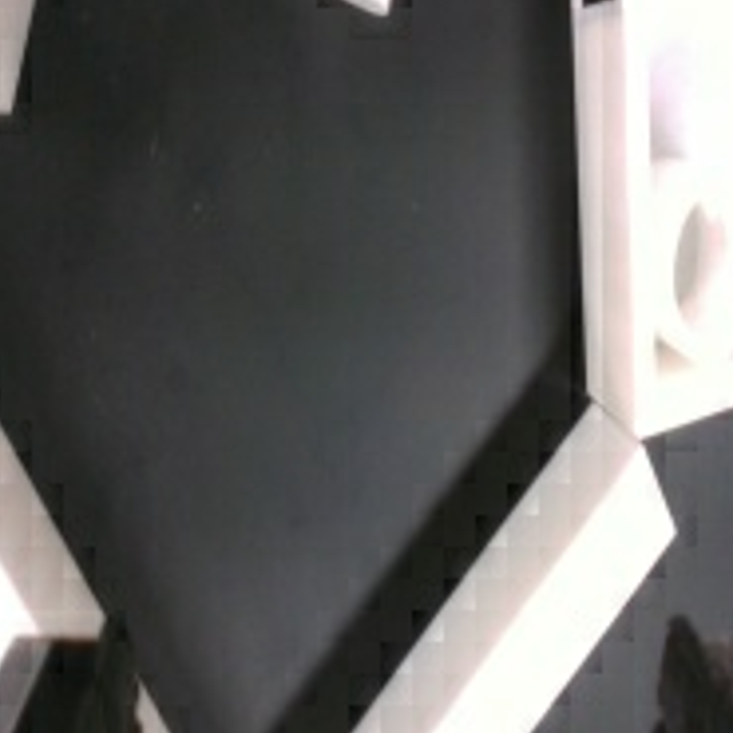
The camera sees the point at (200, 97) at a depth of 184 mm.
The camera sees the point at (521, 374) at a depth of 209 mm.
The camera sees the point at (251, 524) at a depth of 200 mm.
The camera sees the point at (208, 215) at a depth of 188 mm.
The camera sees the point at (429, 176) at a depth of 197 mm.
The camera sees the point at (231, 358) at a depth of 194 mm.
